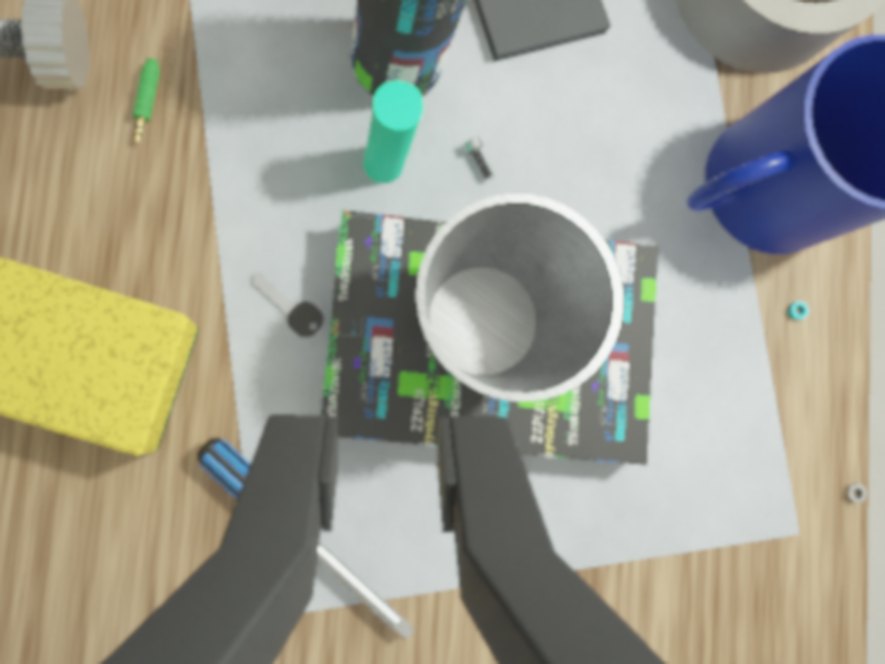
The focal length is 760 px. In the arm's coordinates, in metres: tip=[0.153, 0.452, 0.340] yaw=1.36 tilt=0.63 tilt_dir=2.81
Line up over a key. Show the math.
Key: pixel (290, 308)
Where the gripper would land if lowered vertically: (337, 432)
Gap right in the picture: about -0.026 m
Gap up in the picture: about 0.067 m
Picture right, in the arm's axes = (cos(yaw), sin(yaw)) = (cos(1.36), sin(1.36)) = (0.209, 0.978)
Picture up, in the arm's axes = (-sin(yaw), cos(yaw)) = (-0.978, 0.209)
Move = gap right * picture right + gap up * picture up = -0.026 * (0.209, 0.978) + 0.067 * (-0.978, 0.209) = (-0.071, -0.011) m
Target = tip + move = (0.153, 0.452) + (-0.071, -0.011) = (0.082, 0.441) m
Length of the move = sqrt((-0.071)^2 + (-0.011)^2) = 0.072 m
Lined up before the move (within 0.02 m)? 0.072 >= 0.02, so no
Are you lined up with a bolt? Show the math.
Bolt: pixel (479, 156)
Where the gripper would land if lowered vertically: (337, 432)
Gap right in the picture: about 0.078 m
Gap up in the picture: about 0.157 m
Picture right, in the arm's axes = (cos(yaw), sin(yaw)) = (cos(1.36), sin(1.36)) = (0.209, 0.978)
Picture up, in the arm's axes = (-sin(yaw), cos(yaw)) = (-0.978, 0.209)
Move = gap right * picture right + gap up * picture up = 0.078 * (0.209, 0.978) + 0.157 * (-0.978, 0.209) = (-0.137, 0.109) m
Target = tip + move = (0.153, 0.452) + (-0.137, 0.109) = (0.016, 0.561) m
Length of the move = sqrt((-0.137)^2 + 0.109^2) = 0.175 m
Lined up (within 0.02 m)? 0.175 >= 0.02, so no
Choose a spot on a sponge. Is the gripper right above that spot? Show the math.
Sponge: pixel (58, 355)
Where the gripper would land if lowered vertically: (337, 432)
Gap right in the picture: about -0.135 m
Gap up in the picture: about 0.035 m
Picture right, in the arm's axes = (cos(yaw), sin(yaw)) = (cos(1.36), sin(1.36)) = (0.209, 0.978)
Picture up, in the arm's axes = (-sin(yaw), cos(yaw)) = (-0.978, 0.209)
Move = gap right * picture right + gap up * picture up = -0.135 * (0.209, 0.978) + 0.035 * (-0.978, 0.209) = (-0.062, -0.125) m
Target = tip + move = (0.153, 0.452) + (-0.062, -0.125) = (0.091, 0.327) m
Length of the move = sqrt((-0.062)^2 + (-0.125)^2) = 0.140 m
Lined up (within 0.02 m)? 0.140 >= 0.02, so no
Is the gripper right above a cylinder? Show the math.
Cylinder: pixel (392, 131)
Where the gripper would land if lowered vertically: (337, 432)
Gap right in the picture: about 0.022 m
Gap up in the picture: about 0.141 m
Picture right, in the arm's axes = (cos(yaw), sin(yaw)) = (cos(1.36), sin(1.36)) = (0.209, 0.978)
Picture up, in the arm's axes = (-sin(yaw), cos(yaw)) = (-0.978, 0.209)
Move = gap right * picture right + gap up * picture up = 0.022 * (0.209, 0.978) + 0.141 * (-0.978, 0.209) = (-0.133, 0.051) m
Target = tip + move = (0.153, 0.452) + (-0.133, 0.051) = (0.020, 0.503) m
Length of the move = sqrt((-0.133)^2 + 0.051^2) = 0.142 m
Lined up (within 0.02 m)? 0.142 >= 0.02, so no
